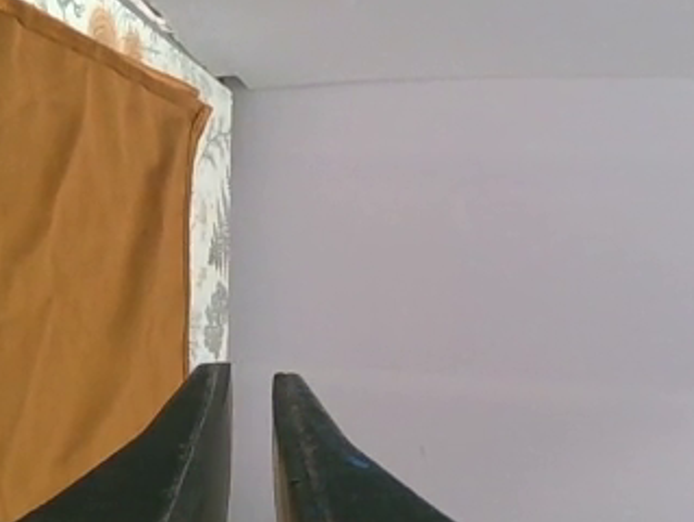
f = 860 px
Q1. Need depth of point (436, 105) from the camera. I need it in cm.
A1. The camera depth at point (436, 105) is 70.5 cm.

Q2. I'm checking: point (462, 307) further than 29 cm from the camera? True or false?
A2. True.

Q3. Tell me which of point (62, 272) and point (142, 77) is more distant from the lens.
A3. Checking point (62, 272) against point (142, 77), the farther from the camera turns out to be point (142, 77).

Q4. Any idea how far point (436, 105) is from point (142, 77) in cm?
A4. Measured in 3D, the distance from point (436, 105) to point (142, 77) is 30.4 cm.

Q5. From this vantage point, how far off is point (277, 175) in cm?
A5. Point (277, 175) appears at a camera distance of 71.8 cm.

